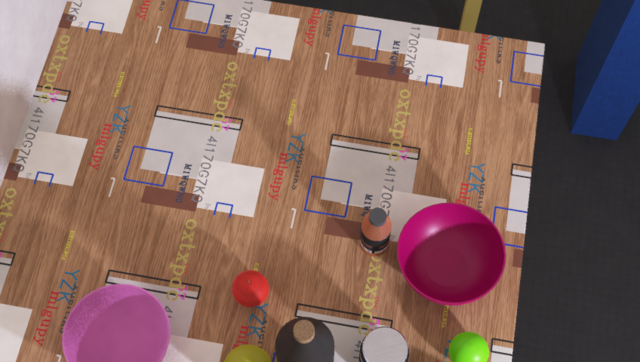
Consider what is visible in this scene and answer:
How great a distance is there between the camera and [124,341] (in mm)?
1694

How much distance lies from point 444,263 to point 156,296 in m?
0.513

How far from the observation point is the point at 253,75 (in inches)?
75.85

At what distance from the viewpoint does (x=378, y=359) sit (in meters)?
1.587

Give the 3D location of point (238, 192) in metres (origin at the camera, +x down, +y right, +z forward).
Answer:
(0.022, -0.150, 1.818)

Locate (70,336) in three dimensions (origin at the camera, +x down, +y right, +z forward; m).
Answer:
(0.261, -0.418, 1.653)

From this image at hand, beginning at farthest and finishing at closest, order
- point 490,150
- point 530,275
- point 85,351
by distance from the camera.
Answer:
point 530,275 → point 490,150 → point 85,351

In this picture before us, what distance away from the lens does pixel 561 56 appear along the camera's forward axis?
3011 mm

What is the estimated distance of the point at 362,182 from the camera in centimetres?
182.7

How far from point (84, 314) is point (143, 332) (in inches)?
4.06

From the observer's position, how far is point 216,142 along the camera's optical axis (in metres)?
1.863

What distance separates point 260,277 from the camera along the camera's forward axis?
5.557ft

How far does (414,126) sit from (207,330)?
549 millimetres

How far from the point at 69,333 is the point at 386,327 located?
52.9cm

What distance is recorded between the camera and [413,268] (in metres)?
1.740

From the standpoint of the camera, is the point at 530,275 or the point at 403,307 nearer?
the point at 403,307

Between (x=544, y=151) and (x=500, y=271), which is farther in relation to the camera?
(x=544, y=151)
